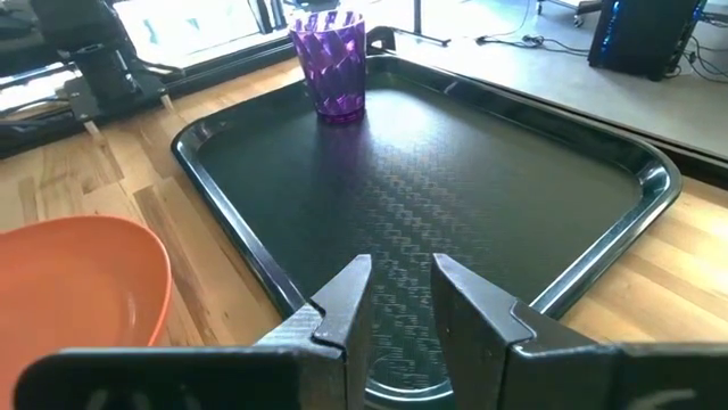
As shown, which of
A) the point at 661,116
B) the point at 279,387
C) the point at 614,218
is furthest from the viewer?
the point at 661,116

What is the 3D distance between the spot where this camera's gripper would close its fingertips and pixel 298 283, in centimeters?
19.8

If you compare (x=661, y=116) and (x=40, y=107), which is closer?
(x=40, y=107)

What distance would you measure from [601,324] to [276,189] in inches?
11.87

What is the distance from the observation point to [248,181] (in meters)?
0.398

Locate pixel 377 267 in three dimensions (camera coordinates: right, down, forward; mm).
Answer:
(5, 48, 296)

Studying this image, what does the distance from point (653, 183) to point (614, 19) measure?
2666 millimetres

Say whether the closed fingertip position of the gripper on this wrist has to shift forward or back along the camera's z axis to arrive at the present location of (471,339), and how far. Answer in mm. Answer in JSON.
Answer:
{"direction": "back", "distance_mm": 34}

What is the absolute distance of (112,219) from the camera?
0.307m

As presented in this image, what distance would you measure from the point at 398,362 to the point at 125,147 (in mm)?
461

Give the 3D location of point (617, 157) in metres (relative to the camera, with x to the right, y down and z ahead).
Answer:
(0.240, -0.048, 0.360)

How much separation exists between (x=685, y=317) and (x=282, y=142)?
40.7cm

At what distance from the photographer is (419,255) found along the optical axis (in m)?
0.301

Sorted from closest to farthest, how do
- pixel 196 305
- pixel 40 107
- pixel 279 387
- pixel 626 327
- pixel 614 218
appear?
pixel 279 387
pixel 626 327
pixel 196 305
pixel 614 218
pixel 40 107

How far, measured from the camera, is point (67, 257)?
1.040ft

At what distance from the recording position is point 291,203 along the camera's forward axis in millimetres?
364

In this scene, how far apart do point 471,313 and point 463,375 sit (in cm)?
1.6

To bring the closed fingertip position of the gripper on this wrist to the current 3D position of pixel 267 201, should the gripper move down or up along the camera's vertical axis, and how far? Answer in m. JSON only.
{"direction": "up", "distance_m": 0.024}

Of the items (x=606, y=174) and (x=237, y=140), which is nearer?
(x=606, y=174)

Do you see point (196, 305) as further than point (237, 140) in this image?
No

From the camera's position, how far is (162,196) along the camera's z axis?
1.296 ft

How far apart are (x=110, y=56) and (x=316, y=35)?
0.317m

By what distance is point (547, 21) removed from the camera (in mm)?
3236

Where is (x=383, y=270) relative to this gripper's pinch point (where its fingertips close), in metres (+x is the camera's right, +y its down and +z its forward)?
(-0.001, 0.032, 0.184)

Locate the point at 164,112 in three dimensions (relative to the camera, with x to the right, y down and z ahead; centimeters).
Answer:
(-31.5, -14.4, 56.0)

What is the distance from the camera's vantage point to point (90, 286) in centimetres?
30.2

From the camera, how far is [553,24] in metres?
3.172
